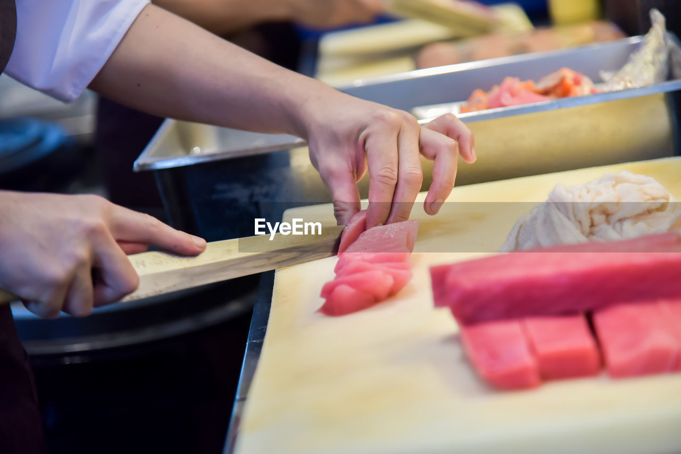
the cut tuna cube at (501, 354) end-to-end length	6.5 centimeters
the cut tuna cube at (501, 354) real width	4.4 centimeters
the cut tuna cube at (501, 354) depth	59.7 centimeters
